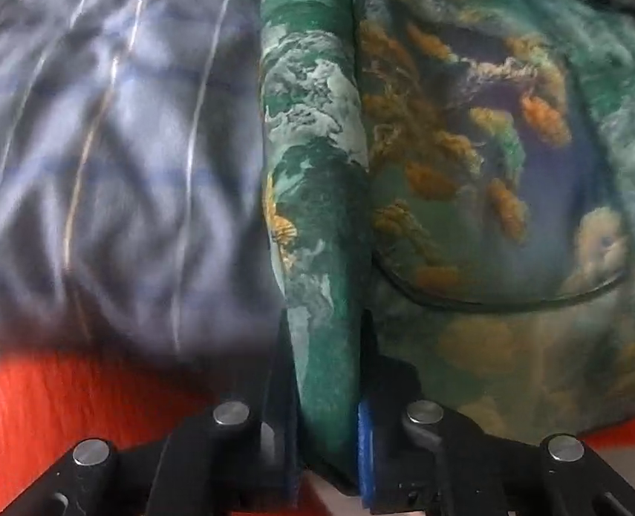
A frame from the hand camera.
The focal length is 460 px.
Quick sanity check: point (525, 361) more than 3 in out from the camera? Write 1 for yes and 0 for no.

1

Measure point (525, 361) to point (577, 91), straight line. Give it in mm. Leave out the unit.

162

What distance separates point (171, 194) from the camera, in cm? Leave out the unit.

19.2

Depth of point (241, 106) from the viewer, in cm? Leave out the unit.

20.7

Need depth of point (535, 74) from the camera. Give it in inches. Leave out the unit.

8.7

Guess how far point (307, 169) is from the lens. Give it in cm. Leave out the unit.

12.6

